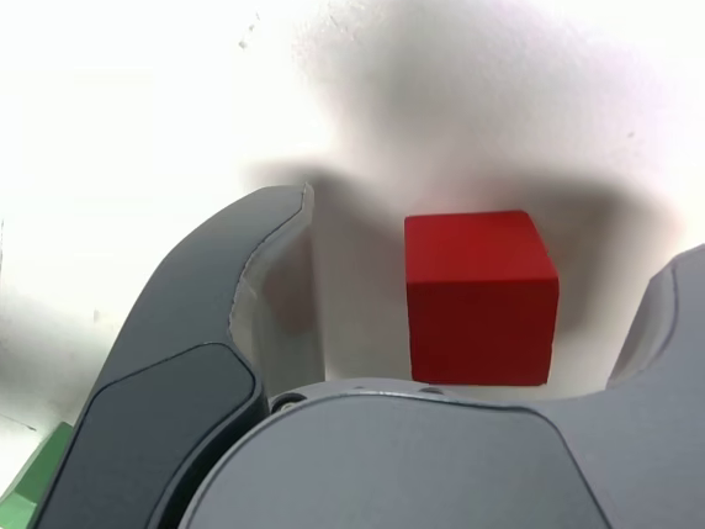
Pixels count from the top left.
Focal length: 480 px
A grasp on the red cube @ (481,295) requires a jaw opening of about 4.0 centimeters.
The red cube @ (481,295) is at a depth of 13.0 centimeters.
